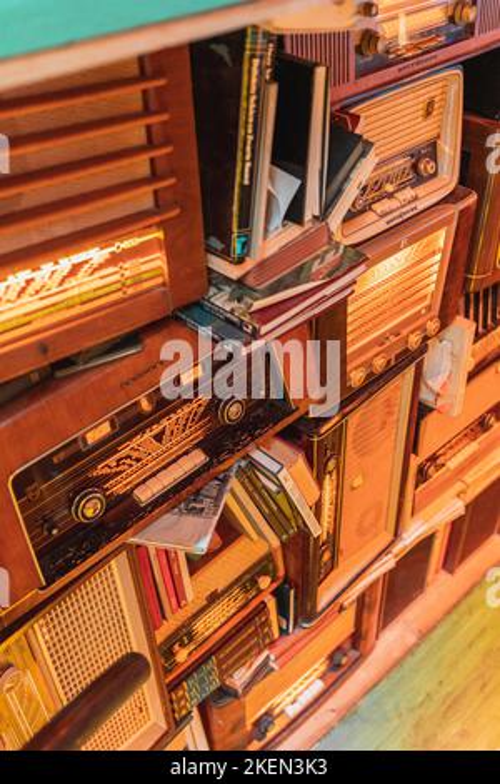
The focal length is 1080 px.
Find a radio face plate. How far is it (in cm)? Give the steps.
Position in the image: (127, 471)
Opposite edges: (24, 527), (284, 397)
Apparent span = sqrt((284 - 24)^2 + (527 - 397)^2) = 291 px
Physical span ≈ 37.4 cm
Distance = focal length * physical span / apparent span = 1080 * 37.4 / 291 = 138.8 cm
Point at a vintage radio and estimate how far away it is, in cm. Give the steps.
Position in the image: (352, 489)
Opposite edges: (309, 619), (399, 369)
Apparent span = sqrt((399 - 309)^2 + (619 - 369)^2) = 266 px
Physical span ≈ 47.2 cm
Distance = focal length * physical span / apparent span = 1080 * 47.2 / 266 = 191.6 cm
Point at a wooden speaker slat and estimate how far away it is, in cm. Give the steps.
Position in the image: (84, 130)
Opposite edges: (10, 147), (169, 114)
Apparent span = sqrt((169 - 10)^2 + (147 - 114)^2) = 162 px
Physical span ≈ 16.7 cm
Distance = focal length * physical span / apparent span = 1080 * 16.7 / 162 = 111.3 cm
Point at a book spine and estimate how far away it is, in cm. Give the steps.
Position in the image: (249, 135)
Opposite edges: (237, 261), (257, 27)
Apparent span = sqrt((257 - 237)^2 + (261 - 27)^2) = 235 px
Physical span ≈ 27.0 cm
Distance = focal length * physical span / apparent span = 1080 * 27.0 / 235 = 124.1 cm
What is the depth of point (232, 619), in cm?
184.6
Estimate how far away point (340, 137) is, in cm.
142.1
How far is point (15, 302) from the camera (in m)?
1.19
